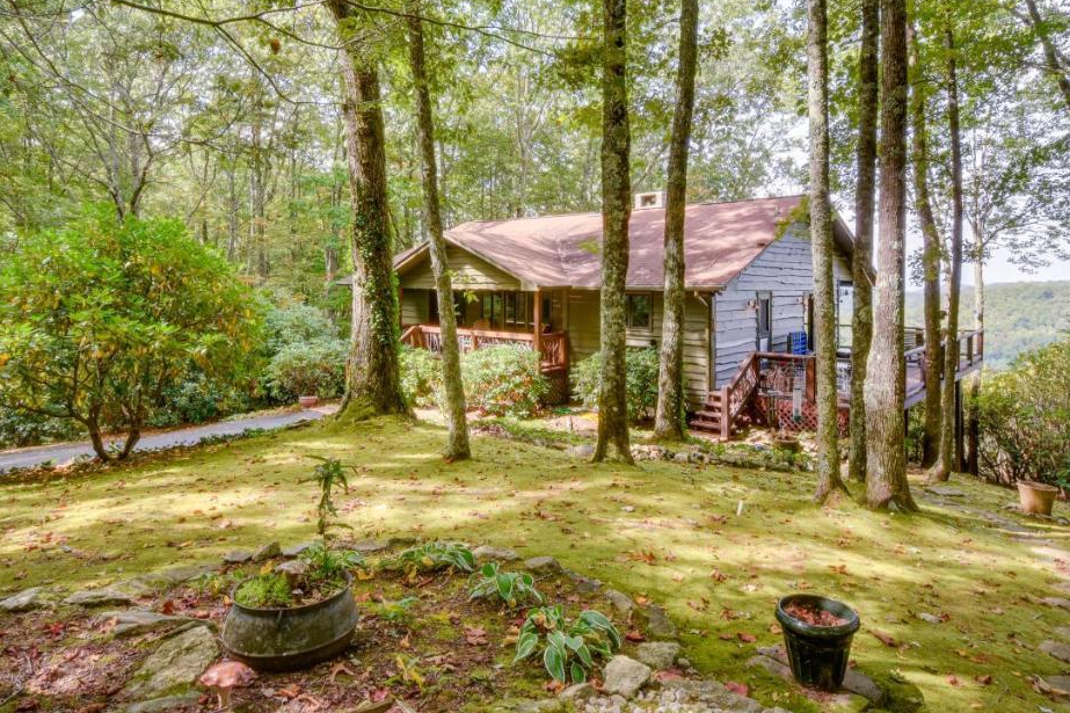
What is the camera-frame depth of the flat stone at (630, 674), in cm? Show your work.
Opposite edges: (602, 676), (651, 676)
Actual span parallel to the image plane ~ 24.1 cm
Span in the image = 651 - 602 = 49 px
Focal length ~ 580 px
Distance = focal length * actual span / span in the image = 580 * 24.1 / 49 = 285.3 cm
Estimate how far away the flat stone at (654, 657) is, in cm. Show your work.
Opposite edges: (633, 653), (679, 654)
Actual span parallel to the image plane ~ 24.4 cm
Span in the image = sqrt((679 - 633)**2 + (654 - 653)**2) = 46 px
Distance = focal length * actual span / span in the image = 580 * 24.4 / 46 = 307.7 cm
